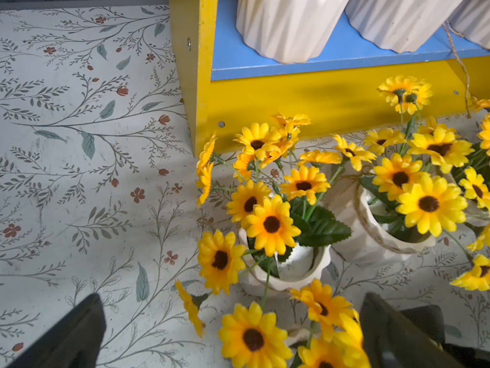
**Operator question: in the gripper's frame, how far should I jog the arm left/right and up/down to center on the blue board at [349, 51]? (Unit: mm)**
Move 116 millimetres to the right and 59 millimetres up.

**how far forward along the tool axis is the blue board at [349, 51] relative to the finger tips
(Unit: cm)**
It's 21.1 centimetres.

